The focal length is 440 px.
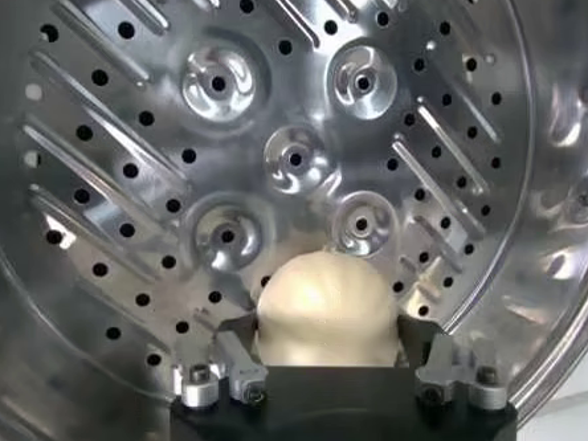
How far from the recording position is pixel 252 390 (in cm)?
14.3

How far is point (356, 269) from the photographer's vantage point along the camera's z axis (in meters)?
0.232

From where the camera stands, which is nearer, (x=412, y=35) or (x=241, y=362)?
(x=241, y=362)

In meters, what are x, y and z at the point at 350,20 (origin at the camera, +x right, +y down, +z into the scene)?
(0.027, -0.095, 0.209)

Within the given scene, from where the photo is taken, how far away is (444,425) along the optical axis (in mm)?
132

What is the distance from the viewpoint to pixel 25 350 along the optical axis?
0.179m

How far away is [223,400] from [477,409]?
0.274ft

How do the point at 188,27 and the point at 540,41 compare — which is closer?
the point at 188,27

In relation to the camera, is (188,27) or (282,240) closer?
(188,27)

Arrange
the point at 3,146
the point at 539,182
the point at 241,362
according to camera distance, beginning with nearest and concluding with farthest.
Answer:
the point at 241,362, the point at 3,146, the point at 539,182

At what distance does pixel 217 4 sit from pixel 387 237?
0.141 metres

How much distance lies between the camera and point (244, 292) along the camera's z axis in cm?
22.5

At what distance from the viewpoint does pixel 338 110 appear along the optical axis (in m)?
0.216

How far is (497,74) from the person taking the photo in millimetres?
233

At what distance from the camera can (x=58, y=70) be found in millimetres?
184

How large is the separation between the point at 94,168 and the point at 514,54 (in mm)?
219

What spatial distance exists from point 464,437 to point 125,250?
0.160m

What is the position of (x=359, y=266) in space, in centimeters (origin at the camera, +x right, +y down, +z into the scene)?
(3.5, 2.5, 23.3)

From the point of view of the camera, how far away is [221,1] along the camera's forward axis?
19.3cm

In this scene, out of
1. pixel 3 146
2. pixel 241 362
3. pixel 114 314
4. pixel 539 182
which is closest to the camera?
pixel 241 362

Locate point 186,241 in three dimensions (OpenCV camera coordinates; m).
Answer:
(-0.052, 0.010, 0.214)

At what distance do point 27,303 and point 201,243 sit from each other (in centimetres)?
7.9

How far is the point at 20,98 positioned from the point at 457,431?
203 mm
